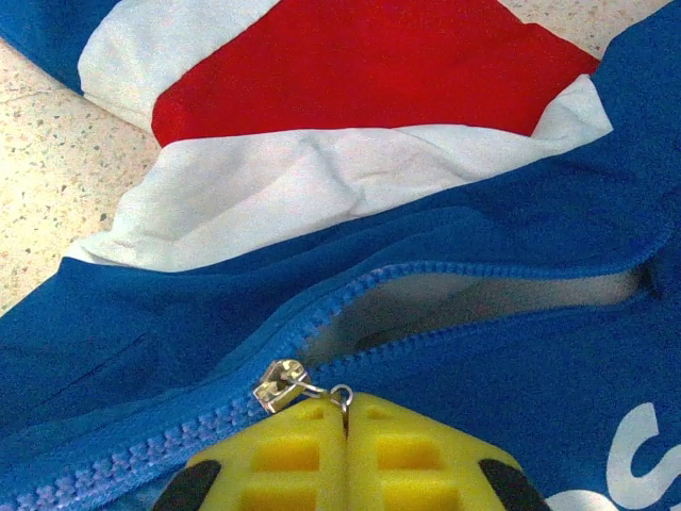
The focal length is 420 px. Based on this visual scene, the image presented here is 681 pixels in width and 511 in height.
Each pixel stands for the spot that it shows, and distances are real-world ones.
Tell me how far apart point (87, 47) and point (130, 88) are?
0.101ft

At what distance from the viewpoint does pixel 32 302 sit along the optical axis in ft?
0.59

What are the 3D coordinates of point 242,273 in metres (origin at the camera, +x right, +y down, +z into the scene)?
(-0.043, 0.006, 0.181)

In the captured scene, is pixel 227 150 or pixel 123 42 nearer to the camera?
pixel 227 150

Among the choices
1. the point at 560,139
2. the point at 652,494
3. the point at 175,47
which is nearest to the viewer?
the point at 652,494

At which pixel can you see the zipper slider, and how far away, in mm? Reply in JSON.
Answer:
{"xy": [279, 383], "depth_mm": 95}

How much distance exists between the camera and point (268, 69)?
0.20 m

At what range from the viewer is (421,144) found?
0.18 meters

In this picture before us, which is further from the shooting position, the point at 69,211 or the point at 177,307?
the point at 69,211

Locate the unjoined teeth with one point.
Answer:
(500, 274)

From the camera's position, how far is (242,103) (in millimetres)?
186

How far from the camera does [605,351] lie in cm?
15.7

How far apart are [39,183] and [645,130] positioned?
292 millimetres

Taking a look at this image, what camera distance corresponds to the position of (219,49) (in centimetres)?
19.7

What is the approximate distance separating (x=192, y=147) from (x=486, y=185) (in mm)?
128

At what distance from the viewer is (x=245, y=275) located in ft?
0.58

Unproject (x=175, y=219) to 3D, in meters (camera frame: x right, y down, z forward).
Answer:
(-0.072, -0.017, 0.180)

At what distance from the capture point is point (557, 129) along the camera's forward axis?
0.18 m

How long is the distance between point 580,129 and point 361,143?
96 mm
